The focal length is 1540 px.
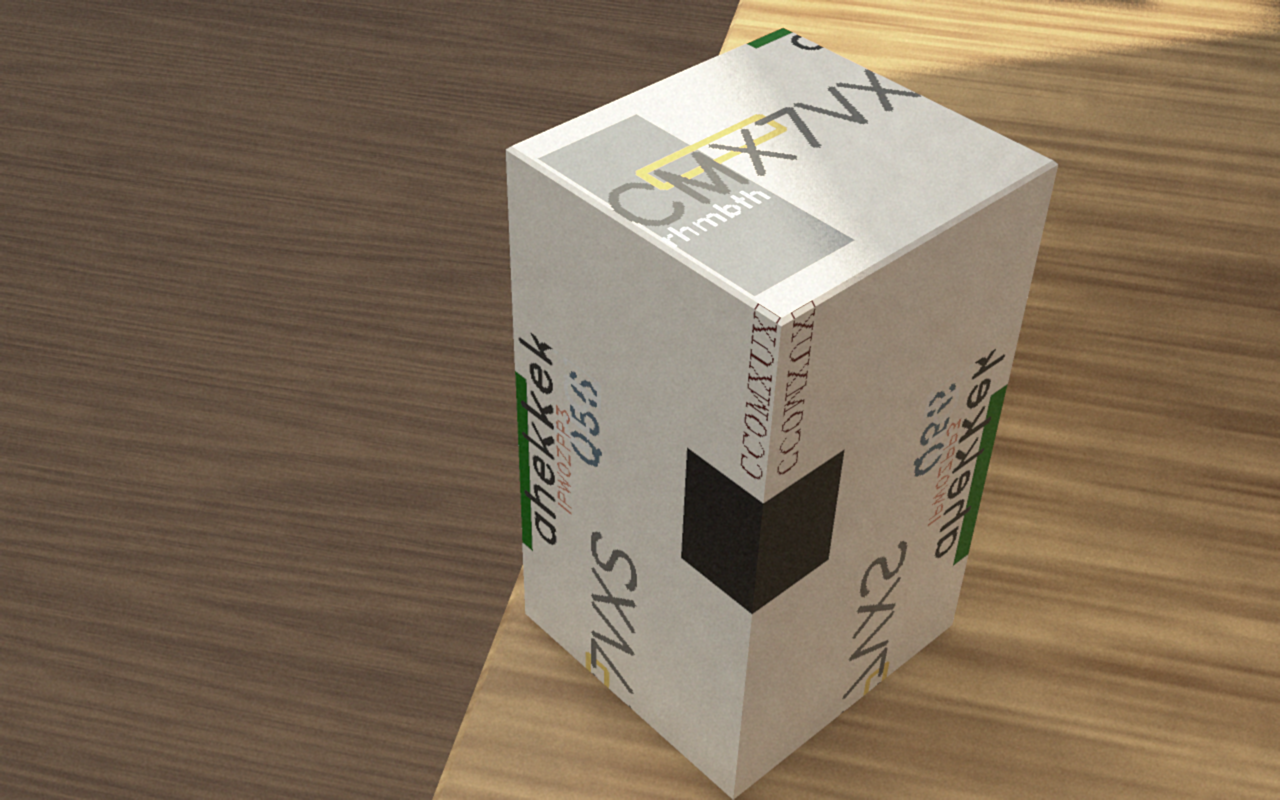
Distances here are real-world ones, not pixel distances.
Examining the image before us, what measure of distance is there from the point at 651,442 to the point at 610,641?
0.214ft

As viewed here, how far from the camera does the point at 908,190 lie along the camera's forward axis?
0.264 metres

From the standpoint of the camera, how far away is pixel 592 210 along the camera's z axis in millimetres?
261

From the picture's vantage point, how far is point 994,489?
38.9 centimetres

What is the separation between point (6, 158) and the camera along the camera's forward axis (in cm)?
188.1

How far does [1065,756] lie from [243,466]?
1.240m

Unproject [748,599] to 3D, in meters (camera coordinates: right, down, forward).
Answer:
(0.020, 0.036, 0.278)

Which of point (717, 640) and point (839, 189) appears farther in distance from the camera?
point (717, 640)

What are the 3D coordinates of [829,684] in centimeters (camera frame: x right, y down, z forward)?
(4.0, 5.9, 32.1)

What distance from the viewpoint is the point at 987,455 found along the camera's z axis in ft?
1.042

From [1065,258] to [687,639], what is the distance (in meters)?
0.223

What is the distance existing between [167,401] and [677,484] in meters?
1.354

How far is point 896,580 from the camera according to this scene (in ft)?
1.042

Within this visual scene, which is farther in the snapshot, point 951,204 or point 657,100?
point 657,100

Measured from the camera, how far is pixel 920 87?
0.545 m

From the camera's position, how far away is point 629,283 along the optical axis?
262 millimetres

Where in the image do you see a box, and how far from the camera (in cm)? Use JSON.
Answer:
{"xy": [760, 385], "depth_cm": 24.7}
